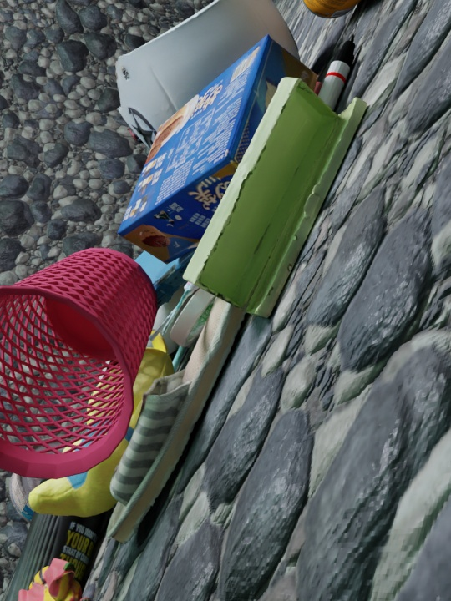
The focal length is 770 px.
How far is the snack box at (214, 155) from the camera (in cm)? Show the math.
Endpoints: (282, 47), (135, 245)
Actual size ≈ 24.6 cm
Apparent size = √((282 − 135)² + (245 − 47)²) = 247 px
Distance = focal length × actual size ÷ apparent size = 770 × 24.6 ÷ 247 = 76.7 cm
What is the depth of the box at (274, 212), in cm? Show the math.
Endpoints: (355, 99), (248, 313)
Actual size ≈ 19.6 cm
Apparent size = √((355 − 248)² + (313 − 99)²) = 239 px
Distance = focal length × actual size ÷ apparent size = 770 × 19.6 ÷ 239 = 63.1 cm
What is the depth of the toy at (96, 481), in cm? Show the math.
Endpoints: (165, 346), (31, 511)
Actual size ≈ 23.5 cm
Apparent size = √((165 − 31)² + (511 − 346)²) = 213 px
Distance = focal length × actual size ÷ apparent size = 770 × 23.5 ÷ 213 = 85.0 cm
